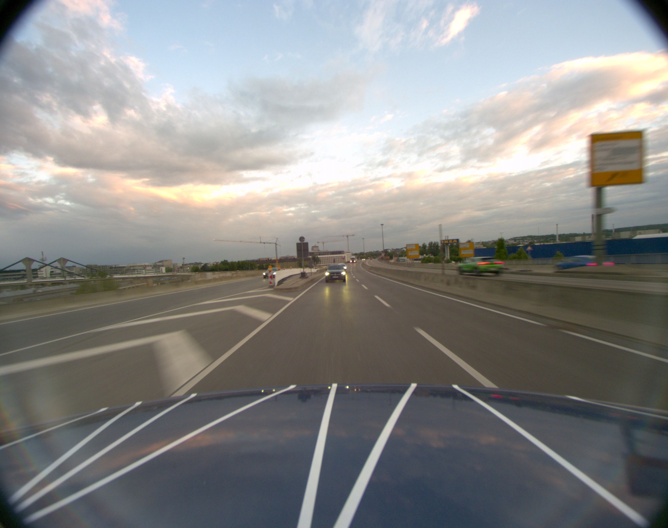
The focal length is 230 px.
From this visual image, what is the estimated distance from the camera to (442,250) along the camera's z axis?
1328cm

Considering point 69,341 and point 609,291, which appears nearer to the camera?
point 69,341

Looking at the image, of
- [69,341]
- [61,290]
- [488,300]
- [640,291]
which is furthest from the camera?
[61,290]

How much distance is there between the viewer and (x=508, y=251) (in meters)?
74.7

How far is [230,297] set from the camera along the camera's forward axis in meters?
13.1

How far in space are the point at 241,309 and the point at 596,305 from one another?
10.6 m

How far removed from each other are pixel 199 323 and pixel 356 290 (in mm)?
10618

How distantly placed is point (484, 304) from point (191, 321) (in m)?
10.3

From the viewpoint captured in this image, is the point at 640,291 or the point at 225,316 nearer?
the point at 225,316

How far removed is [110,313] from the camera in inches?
378

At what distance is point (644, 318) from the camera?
14.7 feet

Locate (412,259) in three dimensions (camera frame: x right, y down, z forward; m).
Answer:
(19.09, -1.80, 58.05)

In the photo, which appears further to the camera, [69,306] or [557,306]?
[69,306]

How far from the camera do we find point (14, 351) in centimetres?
527

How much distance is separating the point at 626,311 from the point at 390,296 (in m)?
8.29

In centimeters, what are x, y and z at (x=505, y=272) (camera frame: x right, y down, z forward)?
(1155, 38, 1596)

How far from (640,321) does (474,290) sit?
547 cm

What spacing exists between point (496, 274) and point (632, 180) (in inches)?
331

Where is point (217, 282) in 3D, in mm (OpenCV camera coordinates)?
(-12105, 1611, 24111)

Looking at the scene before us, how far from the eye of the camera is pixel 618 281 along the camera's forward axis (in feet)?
40.2

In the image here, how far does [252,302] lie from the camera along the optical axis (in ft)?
37.0

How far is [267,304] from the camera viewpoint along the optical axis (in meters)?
10.5

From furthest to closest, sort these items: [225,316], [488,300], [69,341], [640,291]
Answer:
[640,291]
[488,300]
[225,316]
[69,341]
